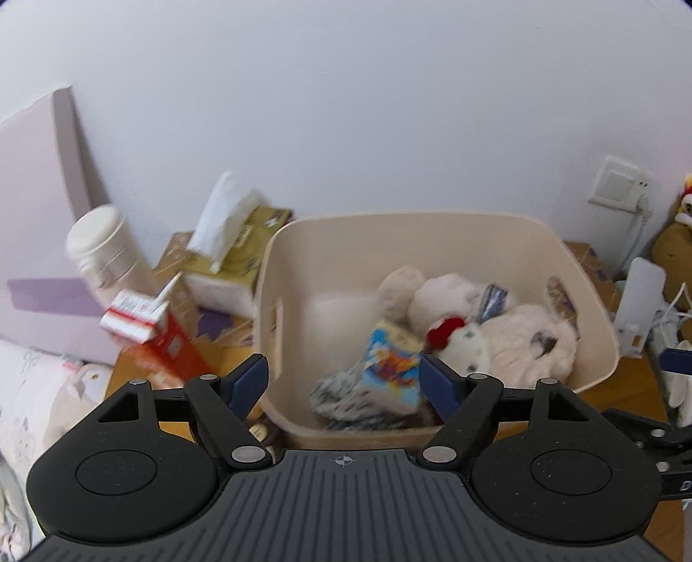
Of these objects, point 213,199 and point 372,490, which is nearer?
point 372,490

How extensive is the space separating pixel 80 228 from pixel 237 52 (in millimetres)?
257

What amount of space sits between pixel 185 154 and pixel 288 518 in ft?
1.505

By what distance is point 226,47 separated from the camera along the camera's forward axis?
0.937 ft

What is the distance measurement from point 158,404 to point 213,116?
38.3 centimetres

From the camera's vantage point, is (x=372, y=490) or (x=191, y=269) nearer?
(x=372, y=490)

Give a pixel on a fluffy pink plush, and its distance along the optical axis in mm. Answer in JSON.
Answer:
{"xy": [528, 342], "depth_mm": 259}

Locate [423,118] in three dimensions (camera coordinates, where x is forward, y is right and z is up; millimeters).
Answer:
(357, 95, 201)

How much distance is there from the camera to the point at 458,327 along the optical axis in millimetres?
277

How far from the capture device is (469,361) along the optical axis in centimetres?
25.9

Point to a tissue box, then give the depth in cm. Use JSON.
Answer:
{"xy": [233, 255], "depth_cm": 35.3}

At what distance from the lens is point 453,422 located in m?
0.071

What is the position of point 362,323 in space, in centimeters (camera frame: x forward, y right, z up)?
(37.2, 1.9, -4.9)

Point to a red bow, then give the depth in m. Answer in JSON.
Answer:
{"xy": [443, 333], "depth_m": 0.278}

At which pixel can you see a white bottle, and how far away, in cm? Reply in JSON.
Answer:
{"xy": [107, 255], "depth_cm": 21.4}

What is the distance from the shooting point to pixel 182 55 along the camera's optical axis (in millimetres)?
284

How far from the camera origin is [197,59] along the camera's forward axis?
292 millimetres

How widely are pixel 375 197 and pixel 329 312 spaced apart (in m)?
0.177

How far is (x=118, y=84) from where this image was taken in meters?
0.293

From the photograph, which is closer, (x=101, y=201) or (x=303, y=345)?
(x=303, y=345)

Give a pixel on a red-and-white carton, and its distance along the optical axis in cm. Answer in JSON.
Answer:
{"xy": [150, 328], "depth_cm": 20.8}

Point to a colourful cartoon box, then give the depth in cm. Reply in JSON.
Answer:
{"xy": [389, 372], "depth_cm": 23.4}

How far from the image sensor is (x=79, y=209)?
354 mm
